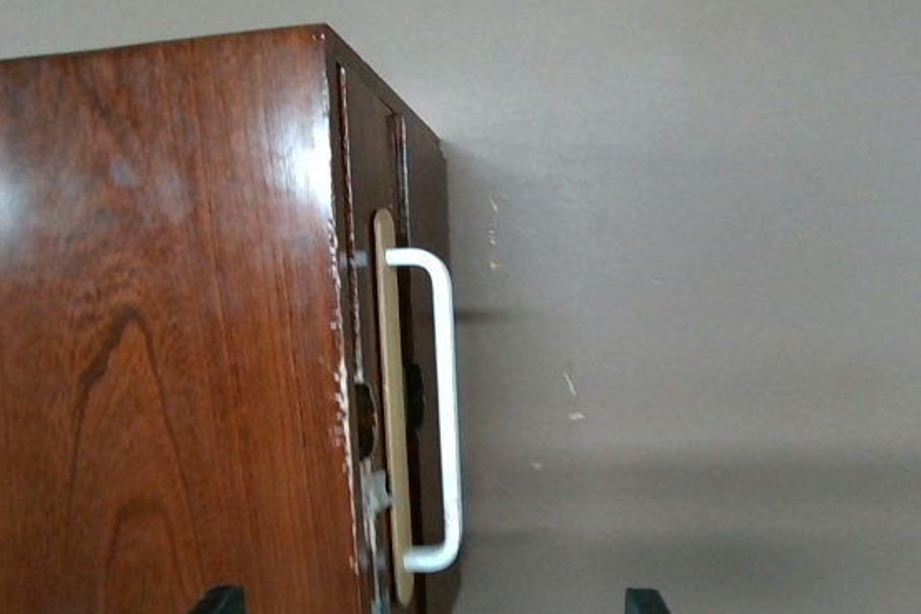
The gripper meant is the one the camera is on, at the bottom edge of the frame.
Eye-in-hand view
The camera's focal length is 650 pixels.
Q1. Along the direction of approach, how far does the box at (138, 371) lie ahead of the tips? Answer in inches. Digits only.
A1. 5.1

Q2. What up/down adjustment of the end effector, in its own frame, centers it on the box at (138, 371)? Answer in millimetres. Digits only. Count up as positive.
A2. 45

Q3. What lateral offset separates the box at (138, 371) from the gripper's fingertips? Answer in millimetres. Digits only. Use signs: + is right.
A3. -143

